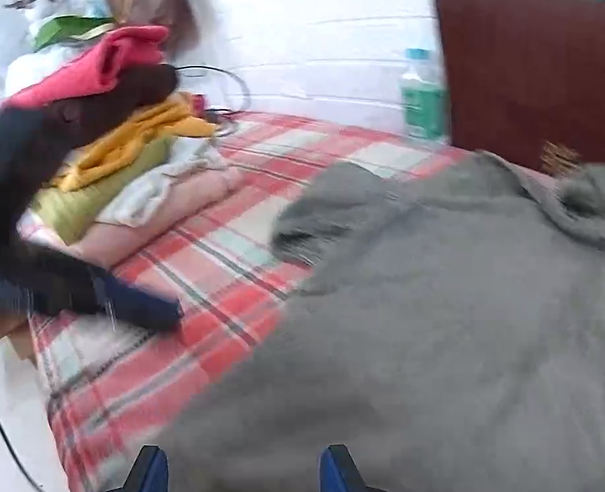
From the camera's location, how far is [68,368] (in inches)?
12.52

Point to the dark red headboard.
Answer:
[593,65]

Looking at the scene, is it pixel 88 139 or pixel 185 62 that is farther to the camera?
pixel 185 62

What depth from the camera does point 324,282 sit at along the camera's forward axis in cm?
34.0

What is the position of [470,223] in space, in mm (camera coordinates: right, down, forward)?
(150, -26, 347)

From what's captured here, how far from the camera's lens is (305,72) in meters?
0.781

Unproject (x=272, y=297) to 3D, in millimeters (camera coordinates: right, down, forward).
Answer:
(-25, 44, 343)

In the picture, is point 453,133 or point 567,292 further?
point 453,133

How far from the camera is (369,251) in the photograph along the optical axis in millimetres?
358

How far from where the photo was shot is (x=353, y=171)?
45.7 cm

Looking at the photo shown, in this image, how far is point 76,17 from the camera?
1058 mm

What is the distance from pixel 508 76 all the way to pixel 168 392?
533mm

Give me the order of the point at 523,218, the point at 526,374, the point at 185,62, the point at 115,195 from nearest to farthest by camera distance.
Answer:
the point at 526,374 → the point at 523,218 → the point at 115,195 → the point at 185,62

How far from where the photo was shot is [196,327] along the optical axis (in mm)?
329

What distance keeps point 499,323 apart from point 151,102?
1.478ft

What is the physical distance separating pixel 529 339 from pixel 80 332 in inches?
15.70

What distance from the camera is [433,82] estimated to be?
54.1cm

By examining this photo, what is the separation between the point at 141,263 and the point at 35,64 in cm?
112.7
